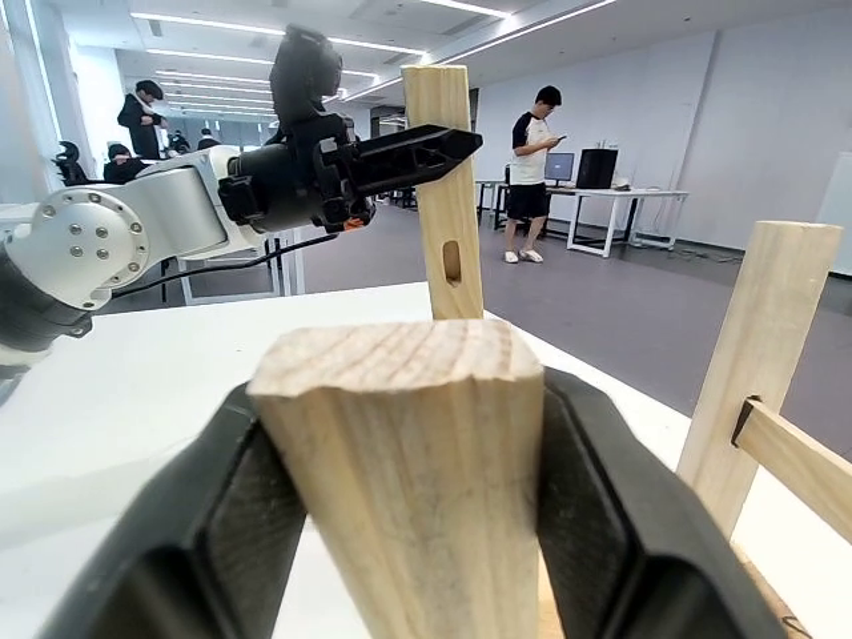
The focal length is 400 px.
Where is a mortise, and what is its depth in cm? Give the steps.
Pixel: (450, 246)
Edge pixels: (450, 241), (454, 286)
Apparent size = √((454 − 450)² + (286 − 241)²) = 45 px
Physical size ≈ 2.5 cm
Distance = focal length × physical size / apparent size = 400 × 2.5 / 45 = 22.2 cm
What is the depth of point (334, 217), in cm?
24.7
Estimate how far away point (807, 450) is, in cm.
16.8
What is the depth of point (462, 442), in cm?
6.7
